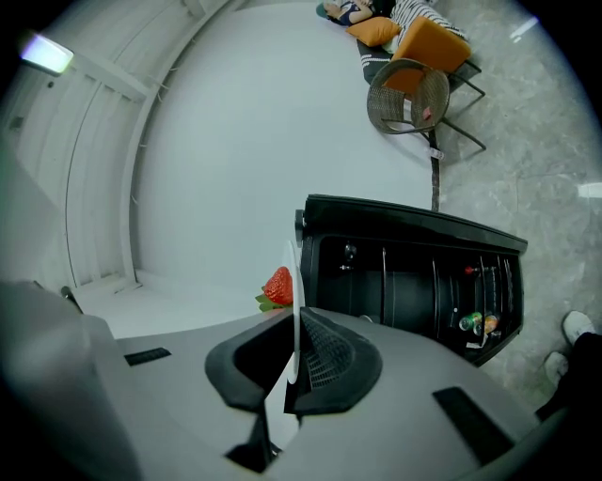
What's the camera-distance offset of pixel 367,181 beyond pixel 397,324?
Approx. 0.342 meters

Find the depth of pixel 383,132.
Approx. 0.762 meters

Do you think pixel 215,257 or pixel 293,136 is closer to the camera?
Pixel 293,136

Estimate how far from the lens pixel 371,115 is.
Approx. 0.743 meters

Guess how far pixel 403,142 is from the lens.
Approx. 0.761 meters

